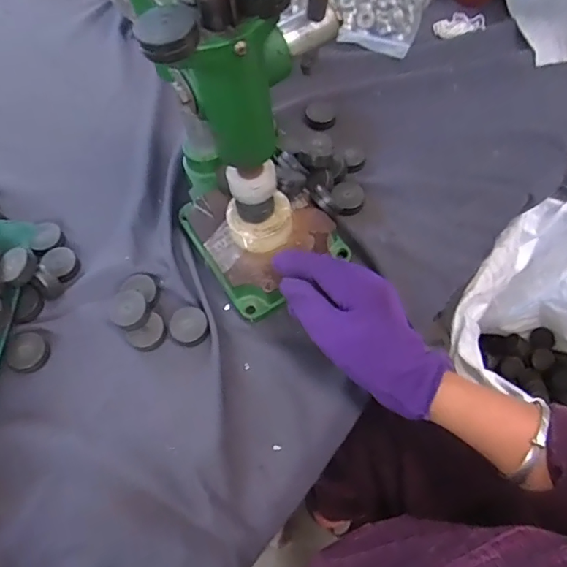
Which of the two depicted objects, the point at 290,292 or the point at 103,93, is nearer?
the point at 290,292

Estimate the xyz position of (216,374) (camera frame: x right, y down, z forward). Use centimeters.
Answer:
(-5.5, 7.4, 39.6)

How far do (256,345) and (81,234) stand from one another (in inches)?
8.67

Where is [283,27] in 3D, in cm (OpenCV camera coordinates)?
(0.0, -17.5, 33.0)

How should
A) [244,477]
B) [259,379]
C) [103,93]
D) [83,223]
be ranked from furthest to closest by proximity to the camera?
1. [103,93]
2. [83,223]
3. [259,379]
4. [244,477]

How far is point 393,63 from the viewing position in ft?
1.88

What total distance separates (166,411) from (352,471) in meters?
0.20

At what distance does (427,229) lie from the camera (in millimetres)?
446

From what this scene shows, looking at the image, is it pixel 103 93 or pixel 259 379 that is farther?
pixel 103 93

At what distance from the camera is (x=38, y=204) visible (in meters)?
0.51

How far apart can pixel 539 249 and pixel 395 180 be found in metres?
0.27

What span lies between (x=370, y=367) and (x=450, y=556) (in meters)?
0.13

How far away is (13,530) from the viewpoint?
0.35m

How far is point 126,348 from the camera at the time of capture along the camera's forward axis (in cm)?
42.0

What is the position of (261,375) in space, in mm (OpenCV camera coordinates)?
(-19, 77, 404)

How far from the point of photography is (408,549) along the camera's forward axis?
0.32 metres

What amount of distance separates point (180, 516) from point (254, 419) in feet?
0.29

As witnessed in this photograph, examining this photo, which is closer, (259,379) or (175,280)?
(259,379)

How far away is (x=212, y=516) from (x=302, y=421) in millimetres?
94

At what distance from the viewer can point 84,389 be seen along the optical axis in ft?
1.33

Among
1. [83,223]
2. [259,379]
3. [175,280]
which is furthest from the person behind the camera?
[83,223]

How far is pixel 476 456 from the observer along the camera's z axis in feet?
1.19

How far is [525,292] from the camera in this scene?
25.60 inches
